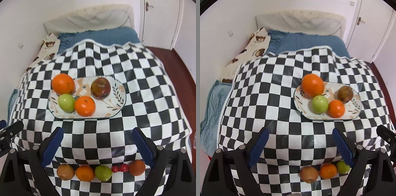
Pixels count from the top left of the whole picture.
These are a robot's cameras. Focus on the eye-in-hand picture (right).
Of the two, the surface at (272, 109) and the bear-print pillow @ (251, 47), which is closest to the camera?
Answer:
The surface at (272, 109) is closer.
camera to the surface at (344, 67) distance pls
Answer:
Its depth is about 40.5 cm.
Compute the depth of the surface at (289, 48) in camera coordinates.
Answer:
About 105.4 cm.
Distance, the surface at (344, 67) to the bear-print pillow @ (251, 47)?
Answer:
That's roughly 116.7 cm.
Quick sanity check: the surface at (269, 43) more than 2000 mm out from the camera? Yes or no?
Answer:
No.
